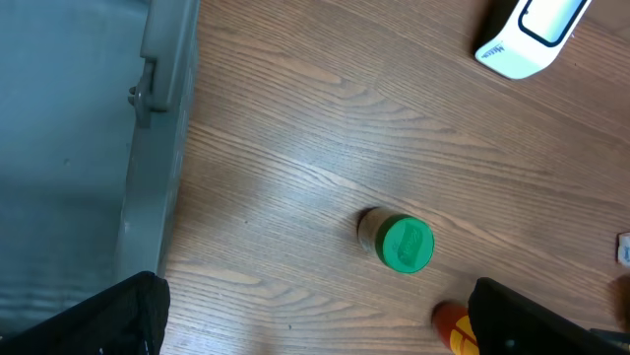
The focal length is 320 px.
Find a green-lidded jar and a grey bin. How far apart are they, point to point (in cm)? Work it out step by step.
Green-lidded jar: pixel (395, 235), depth: about 36.0 cm
Grey bin: pixel (93, 147), depth: about 35.9 cm
Gap across the image: about 35.6 cm
Depth gap = 36.0 - 35.9 = 0.1 cm
Distance = sqrt(gap across the image^2 + depth gap^2) = sqrt(35.6^2 + 0.1^2) = 35.6 cm
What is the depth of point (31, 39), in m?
0.343
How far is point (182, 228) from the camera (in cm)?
39.2
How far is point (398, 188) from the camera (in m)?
0.451
